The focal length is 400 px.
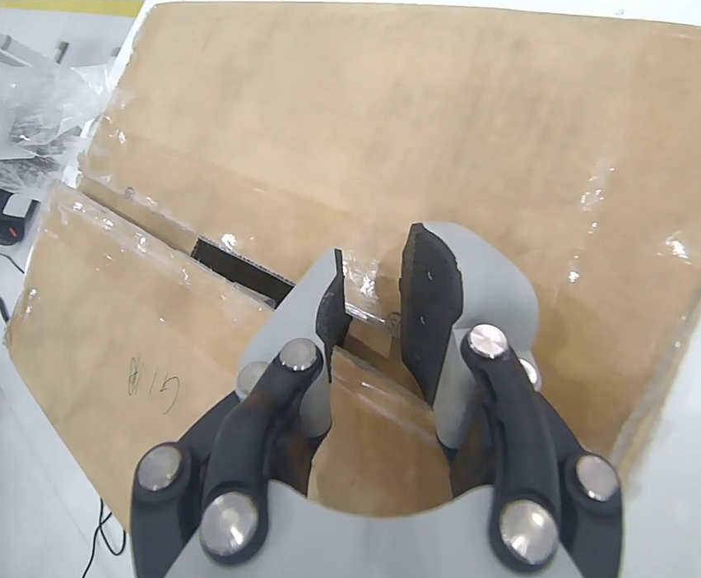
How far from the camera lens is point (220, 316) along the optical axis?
165 millimetres

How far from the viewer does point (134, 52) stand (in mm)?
238

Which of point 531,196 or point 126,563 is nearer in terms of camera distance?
point 531,196

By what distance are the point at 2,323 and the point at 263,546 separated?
2.451m

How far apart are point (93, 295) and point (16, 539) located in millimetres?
2076

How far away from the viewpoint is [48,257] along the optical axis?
246mm

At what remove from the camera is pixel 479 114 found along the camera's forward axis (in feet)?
0.381

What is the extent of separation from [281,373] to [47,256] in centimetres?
23.6

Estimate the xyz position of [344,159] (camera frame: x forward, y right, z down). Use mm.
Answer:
(148, -3, -49)

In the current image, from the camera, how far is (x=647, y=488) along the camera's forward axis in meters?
0.204

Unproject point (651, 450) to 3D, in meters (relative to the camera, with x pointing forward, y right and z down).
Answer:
(0.204, 0.166, 0.091)

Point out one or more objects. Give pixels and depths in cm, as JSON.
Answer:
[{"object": "flat brown cardboard box", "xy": [452, 109], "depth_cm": 12.6}]

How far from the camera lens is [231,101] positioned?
0.185m

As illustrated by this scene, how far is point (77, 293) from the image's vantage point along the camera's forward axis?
0.744 feet

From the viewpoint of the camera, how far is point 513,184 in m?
0.108

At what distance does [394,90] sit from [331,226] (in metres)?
0.056

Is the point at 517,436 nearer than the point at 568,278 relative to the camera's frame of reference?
Yes

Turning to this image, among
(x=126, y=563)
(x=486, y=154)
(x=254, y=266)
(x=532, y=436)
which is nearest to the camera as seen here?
(x=532, y=436)
